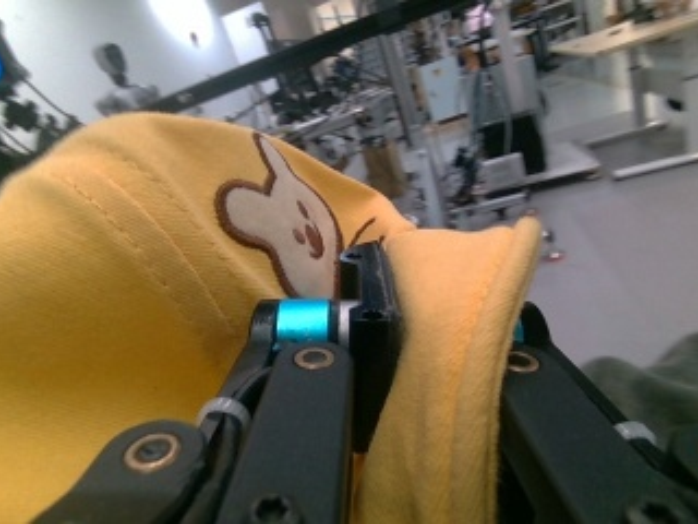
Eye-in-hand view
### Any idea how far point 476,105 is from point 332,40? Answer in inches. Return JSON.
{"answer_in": 101.3}

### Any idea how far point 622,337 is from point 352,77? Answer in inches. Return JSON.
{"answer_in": 65.2}

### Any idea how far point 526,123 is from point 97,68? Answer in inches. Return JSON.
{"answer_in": 130.9}

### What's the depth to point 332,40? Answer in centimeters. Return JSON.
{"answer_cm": 89.4}

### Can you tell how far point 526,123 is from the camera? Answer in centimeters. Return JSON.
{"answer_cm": 297.4}

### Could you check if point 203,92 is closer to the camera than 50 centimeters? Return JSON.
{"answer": false}

